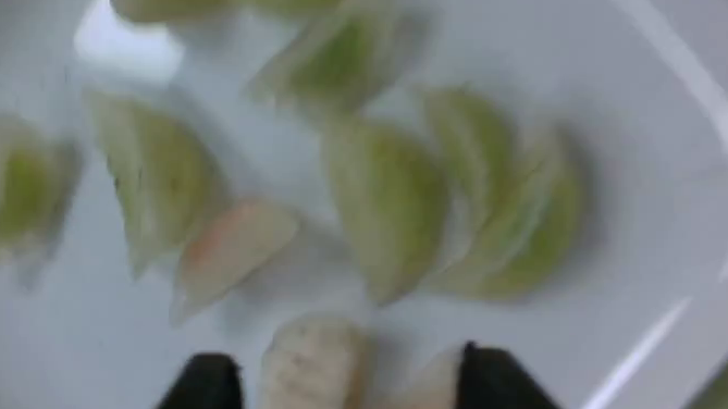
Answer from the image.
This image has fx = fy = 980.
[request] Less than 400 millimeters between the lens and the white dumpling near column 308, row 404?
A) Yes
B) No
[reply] A
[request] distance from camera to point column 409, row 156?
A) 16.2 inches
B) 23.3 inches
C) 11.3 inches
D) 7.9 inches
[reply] C
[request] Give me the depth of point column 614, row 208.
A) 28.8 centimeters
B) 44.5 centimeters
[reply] A
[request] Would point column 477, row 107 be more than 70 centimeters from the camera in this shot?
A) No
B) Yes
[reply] A
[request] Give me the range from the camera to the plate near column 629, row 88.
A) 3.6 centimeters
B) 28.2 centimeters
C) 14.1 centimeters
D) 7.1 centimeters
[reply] B
